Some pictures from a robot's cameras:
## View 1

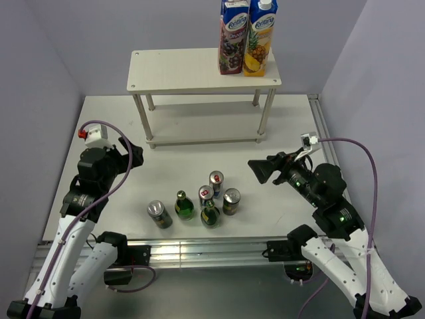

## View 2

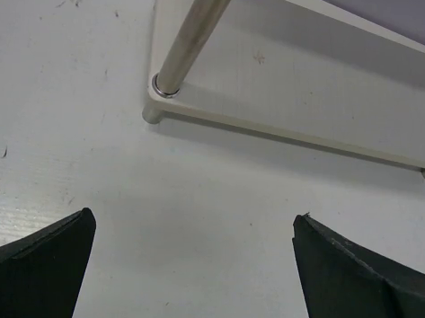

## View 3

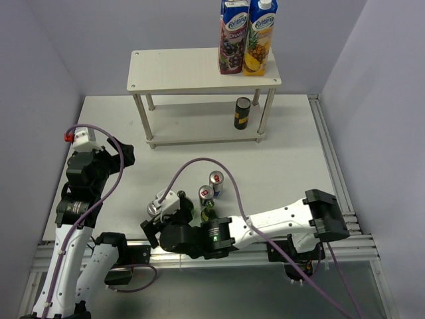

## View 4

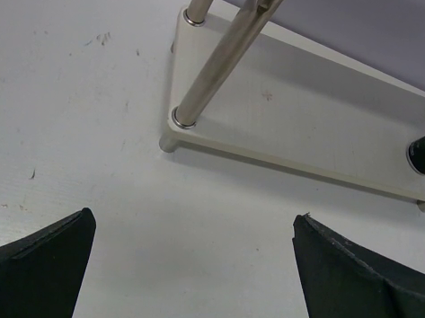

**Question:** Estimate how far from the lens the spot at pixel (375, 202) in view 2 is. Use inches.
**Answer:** 20.3 inches

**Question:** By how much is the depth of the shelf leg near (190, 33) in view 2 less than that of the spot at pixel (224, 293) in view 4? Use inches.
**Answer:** 4.6 inches

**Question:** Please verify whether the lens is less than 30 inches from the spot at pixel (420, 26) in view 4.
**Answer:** Yes

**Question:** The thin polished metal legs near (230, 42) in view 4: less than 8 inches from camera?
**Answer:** No

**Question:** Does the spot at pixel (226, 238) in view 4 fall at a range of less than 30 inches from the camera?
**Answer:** Yes

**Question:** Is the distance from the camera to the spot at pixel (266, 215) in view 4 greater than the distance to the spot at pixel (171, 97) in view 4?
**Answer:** Yes

